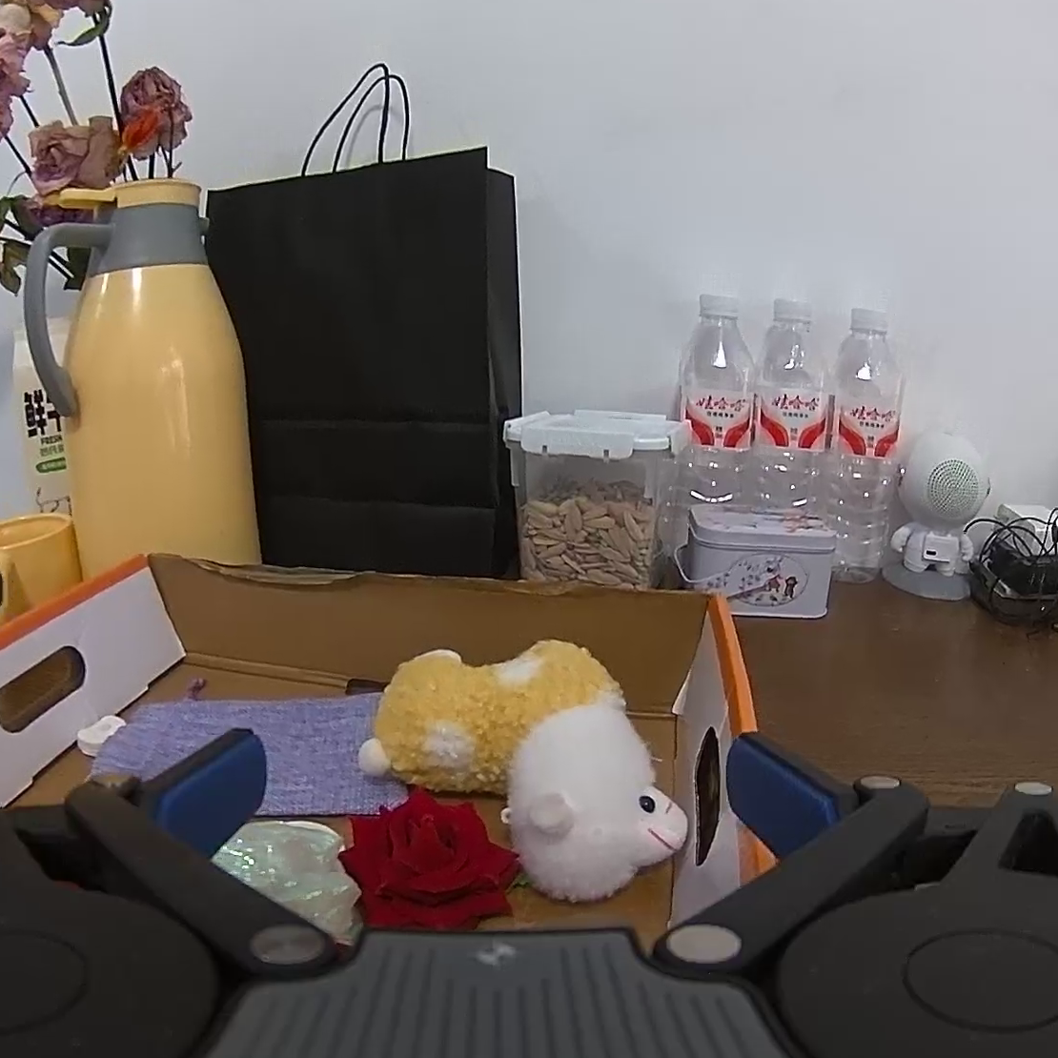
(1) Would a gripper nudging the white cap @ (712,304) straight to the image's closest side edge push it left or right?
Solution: right
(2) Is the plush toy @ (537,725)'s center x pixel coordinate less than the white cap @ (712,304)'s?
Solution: yes
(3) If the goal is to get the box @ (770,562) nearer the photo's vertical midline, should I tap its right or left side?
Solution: right
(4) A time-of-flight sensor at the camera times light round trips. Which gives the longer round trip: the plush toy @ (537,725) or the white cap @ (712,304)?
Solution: the white cap
